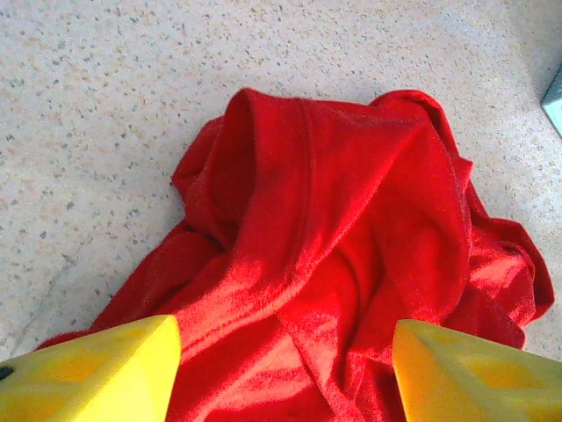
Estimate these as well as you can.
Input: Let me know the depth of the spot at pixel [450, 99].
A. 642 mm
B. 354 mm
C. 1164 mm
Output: B
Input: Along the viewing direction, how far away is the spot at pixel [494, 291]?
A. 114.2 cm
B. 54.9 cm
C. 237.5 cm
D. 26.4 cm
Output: D
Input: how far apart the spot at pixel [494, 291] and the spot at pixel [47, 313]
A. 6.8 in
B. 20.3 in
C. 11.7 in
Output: C
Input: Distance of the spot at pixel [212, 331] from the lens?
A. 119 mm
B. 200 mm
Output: A
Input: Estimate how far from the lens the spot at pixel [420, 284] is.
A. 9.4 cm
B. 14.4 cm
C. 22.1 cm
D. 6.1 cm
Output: B
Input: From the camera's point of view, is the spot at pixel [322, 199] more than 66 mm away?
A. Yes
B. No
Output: A
